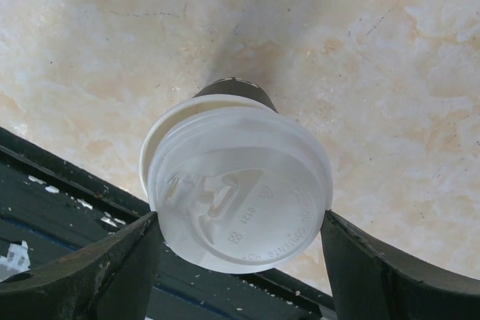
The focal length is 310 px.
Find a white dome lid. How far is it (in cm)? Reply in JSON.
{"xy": [241, 190], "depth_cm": 13.4}
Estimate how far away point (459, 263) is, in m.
0.339
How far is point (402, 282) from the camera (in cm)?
7.3
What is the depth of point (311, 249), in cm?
33.0
